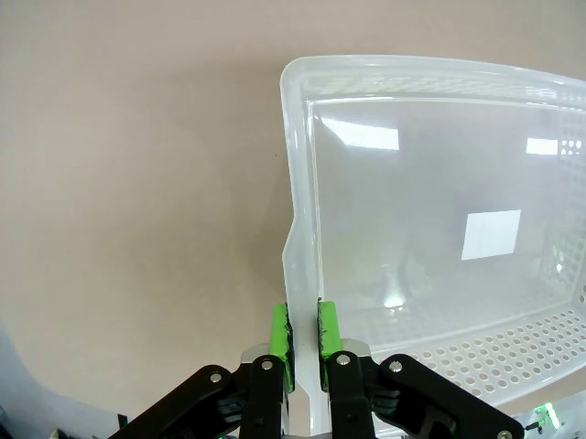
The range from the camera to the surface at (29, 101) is 0.206 m.
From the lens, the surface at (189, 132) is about 0.211 m away.
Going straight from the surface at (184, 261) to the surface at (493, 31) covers 0.284 m.
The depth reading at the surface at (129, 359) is 0.298 m.
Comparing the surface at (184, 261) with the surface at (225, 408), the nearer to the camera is the surface at (225, 408).
